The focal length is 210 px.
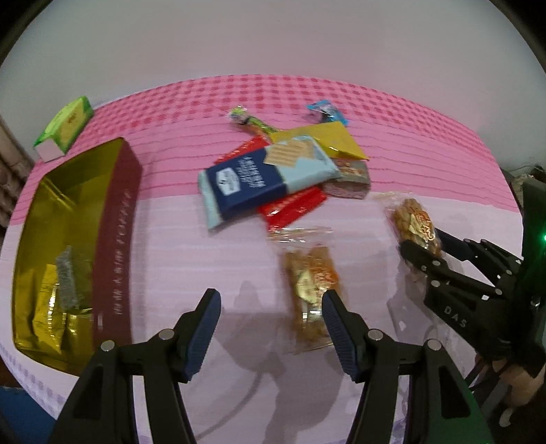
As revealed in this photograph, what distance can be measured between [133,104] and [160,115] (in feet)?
0.385

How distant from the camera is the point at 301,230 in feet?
0.615

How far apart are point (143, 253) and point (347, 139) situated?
248mm

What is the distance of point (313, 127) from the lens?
225mm

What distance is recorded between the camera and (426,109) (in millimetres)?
341

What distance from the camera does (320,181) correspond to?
18.1 centimetres

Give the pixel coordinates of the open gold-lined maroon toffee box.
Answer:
[66, 239]

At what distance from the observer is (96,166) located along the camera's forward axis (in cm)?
19.6

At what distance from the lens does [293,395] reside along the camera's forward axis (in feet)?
0.398

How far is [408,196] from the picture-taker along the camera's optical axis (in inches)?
8.44

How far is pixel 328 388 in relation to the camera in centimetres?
12.4

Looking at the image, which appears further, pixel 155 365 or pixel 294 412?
pixel 294 412

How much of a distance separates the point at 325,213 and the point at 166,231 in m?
0.152

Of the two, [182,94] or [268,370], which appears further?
[182,94]

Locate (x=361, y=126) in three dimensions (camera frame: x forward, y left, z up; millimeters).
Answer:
(269, -128, 140)

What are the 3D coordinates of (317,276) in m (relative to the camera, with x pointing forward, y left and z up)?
(0.150, -0.033, -0.040)

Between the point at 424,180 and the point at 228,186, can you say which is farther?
the point at 424,180

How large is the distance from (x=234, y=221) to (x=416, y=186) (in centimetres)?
22.5
